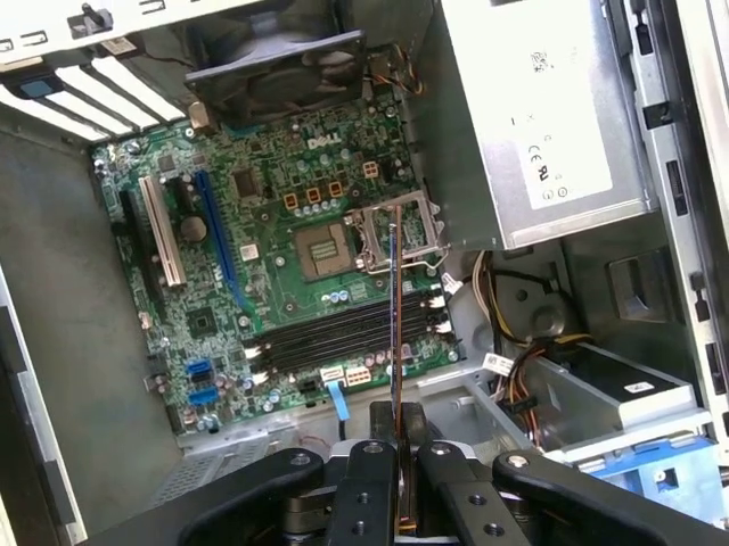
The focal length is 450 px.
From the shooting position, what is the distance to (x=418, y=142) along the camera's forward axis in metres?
0.361

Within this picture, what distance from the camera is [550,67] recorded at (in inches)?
8.60

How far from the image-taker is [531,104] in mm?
219

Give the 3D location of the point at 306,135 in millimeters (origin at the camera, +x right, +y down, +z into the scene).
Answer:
(-46, -113, 358)

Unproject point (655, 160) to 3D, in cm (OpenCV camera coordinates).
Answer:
(14.0, -5.6, 21.5)

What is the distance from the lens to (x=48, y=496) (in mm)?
212

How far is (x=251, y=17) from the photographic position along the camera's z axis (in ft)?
0.696

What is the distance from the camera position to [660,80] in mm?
211

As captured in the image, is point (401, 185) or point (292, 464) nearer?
point (292, 464)

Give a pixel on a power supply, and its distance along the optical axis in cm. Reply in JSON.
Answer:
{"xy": [535, 114], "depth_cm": 22.0}

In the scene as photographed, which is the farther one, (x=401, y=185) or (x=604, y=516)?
(x=401, y=185)

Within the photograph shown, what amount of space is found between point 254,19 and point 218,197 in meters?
0.169

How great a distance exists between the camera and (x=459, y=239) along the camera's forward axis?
0.308m

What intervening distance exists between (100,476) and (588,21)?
0.371 m

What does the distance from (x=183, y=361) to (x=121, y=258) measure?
9.7 centimetres

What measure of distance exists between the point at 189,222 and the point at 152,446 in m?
0.173

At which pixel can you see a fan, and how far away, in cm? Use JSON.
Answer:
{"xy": [273, 57], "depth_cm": 21.4}

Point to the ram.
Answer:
(396,329)

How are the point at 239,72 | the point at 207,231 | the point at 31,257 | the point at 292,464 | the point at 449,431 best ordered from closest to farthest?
the point at 292,464, the point at 239,72, the point at 31,257, the point at 207,231, the point at 449,431

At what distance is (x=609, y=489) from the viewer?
0.306ft
